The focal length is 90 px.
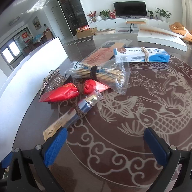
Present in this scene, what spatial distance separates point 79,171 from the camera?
0.311 ft

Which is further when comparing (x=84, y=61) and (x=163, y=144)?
(x=84, y=61)

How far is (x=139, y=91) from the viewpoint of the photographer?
0.144 m

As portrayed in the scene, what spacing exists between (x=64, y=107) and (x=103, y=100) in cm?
8.0

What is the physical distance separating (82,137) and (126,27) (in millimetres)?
2879

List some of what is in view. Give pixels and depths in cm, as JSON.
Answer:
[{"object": "gold tube", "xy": [68, 118], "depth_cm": 13.8}, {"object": "red wrapped packet", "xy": [68, 92], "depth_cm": 14.0}, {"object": "patterned tabletop", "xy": [170, 103], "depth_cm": 11.1}, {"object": "blue-and-white box", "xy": [142, 54], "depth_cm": 16.7}]

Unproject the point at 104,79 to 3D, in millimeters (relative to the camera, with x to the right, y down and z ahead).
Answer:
(14, -30, 159)

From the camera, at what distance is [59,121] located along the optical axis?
0.143m

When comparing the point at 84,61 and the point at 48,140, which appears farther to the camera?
the point at 84,61

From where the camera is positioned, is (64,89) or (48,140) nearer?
(48,140)

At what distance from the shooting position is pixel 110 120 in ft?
0.428

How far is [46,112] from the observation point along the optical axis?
0.186 metres

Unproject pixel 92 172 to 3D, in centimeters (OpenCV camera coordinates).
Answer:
(-0.8, 10.3, 9.0)

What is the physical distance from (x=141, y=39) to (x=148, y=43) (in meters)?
0.029

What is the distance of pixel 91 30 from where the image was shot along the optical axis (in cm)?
223.6

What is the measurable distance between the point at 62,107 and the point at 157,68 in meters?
0.223

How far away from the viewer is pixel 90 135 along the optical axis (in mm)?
126

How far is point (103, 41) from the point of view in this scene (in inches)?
13.25
